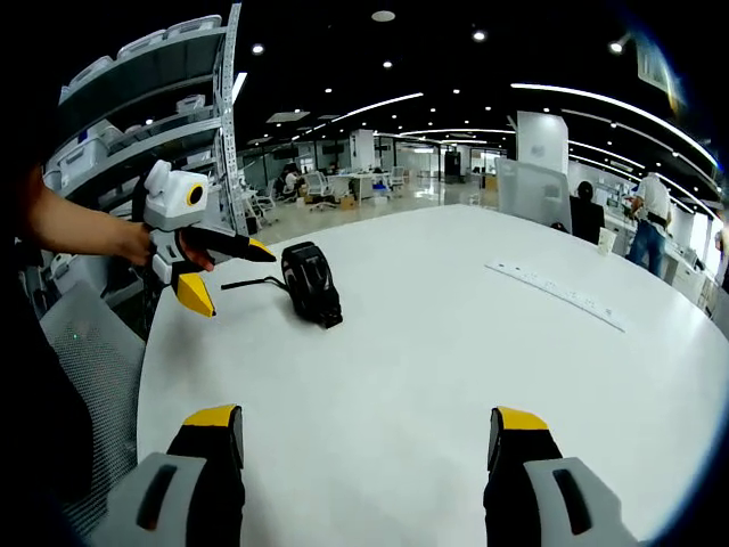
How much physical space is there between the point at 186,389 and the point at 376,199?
4.818 m

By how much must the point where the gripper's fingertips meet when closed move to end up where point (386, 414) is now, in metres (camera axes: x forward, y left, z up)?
(0.050, -0.012, -0.037)

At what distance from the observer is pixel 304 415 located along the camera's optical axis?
17.5 centimetres

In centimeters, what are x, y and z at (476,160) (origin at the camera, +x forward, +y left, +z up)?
(491.8, -272.1, 326.5)

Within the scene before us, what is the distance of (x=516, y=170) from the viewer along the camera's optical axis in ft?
2.922

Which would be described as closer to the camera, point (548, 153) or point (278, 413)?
point (278, 413)

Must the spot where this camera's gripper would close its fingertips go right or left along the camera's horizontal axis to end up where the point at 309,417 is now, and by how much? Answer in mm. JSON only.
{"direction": "left", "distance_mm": 51}

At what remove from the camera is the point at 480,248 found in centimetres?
48.5

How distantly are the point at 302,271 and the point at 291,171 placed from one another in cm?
578.3

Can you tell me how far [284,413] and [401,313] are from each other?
17.8 cm

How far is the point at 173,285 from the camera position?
168mm

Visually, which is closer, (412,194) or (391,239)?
(391,239)

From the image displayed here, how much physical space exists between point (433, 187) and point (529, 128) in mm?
2922

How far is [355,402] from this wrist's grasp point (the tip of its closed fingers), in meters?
0.070

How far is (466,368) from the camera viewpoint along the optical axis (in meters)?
0.209

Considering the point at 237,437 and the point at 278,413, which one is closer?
the point at 237,437

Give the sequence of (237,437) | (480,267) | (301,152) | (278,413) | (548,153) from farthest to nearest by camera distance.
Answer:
1. (301,152)
2. (548,153)
3. (480,267)
4. (278,413)
5. (237,437)

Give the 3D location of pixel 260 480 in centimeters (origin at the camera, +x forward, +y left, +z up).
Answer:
(12.1, 7.6, -13.5)

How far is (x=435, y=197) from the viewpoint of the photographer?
14.889 ft

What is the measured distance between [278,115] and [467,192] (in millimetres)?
4565

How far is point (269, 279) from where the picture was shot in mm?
402

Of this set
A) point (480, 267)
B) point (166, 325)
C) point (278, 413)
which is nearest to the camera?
point (278, 413)

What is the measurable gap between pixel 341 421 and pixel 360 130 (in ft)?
20.355

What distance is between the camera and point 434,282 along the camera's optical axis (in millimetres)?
361

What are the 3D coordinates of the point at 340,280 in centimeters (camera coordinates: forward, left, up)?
(38.0, 4.3, 1.6)

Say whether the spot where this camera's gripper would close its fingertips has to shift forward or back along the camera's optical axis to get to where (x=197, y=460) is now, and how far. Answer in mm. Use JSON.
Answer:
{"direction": "back", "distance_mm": 72}

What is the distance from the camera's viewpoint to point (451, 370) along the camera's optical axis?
20.9cm
